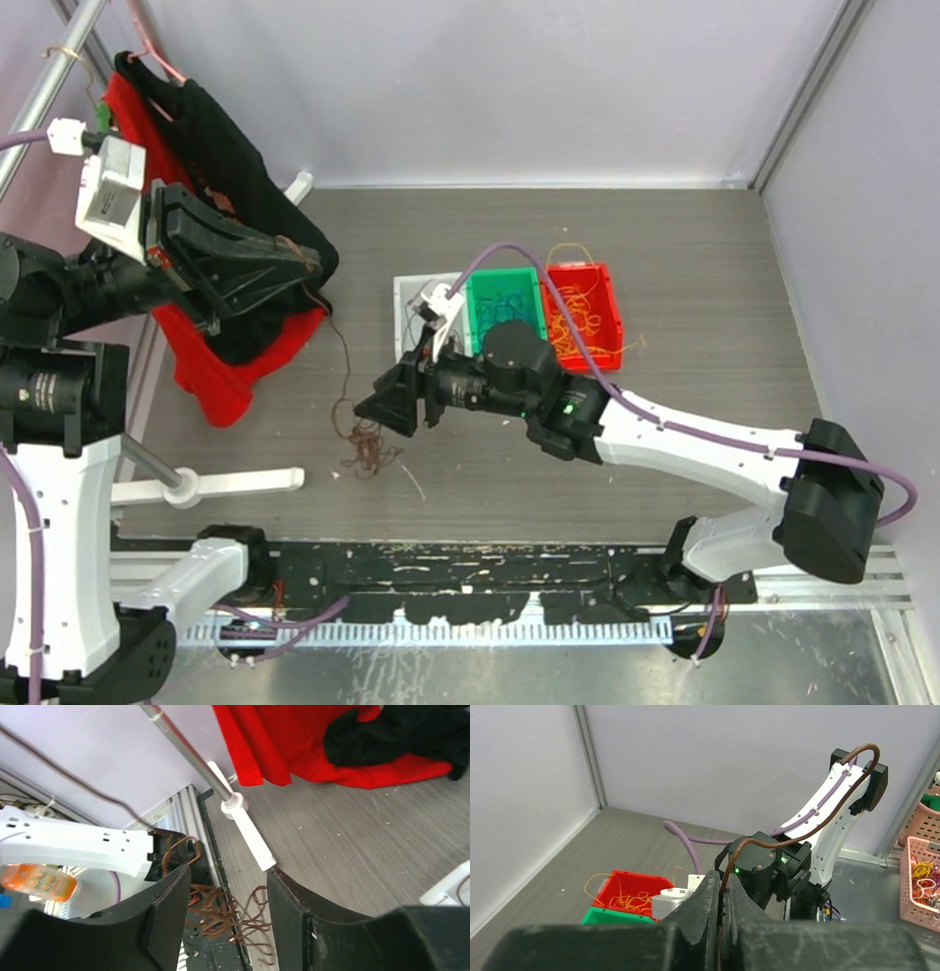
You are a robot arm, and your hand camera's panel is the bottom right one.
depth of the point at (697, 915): 0.09 m.
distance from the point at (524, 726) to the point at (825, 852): 0.80 m.
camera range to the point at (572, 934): 0.03 m.
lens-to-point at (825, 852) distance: 0.59 m.
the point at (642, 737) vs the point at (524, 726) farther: The point at (642, 737).
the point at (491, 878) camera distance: 0.76 m.
